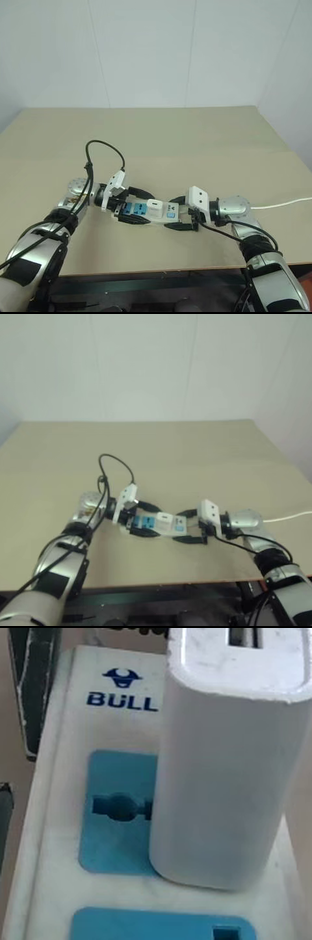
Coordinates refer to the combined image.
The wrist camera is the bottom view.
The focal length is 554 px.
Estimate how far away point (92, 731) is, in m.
0.138
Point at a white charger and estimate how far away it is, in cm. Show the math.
Pixel: (237, 724)
Opposite edges: (161, 724), (304, 738)
Size in the image = √((304 − 161)² + (738 − 724)²) = 144 px
Real size ≈ 2.2 cm
Distance from the camera = focal length × real size ÷ size in the image = 554 × 2.2 ÷ 144 = 8.5 cm
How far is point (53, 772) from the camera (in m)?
0.127
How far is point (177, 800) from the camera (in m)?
0.093
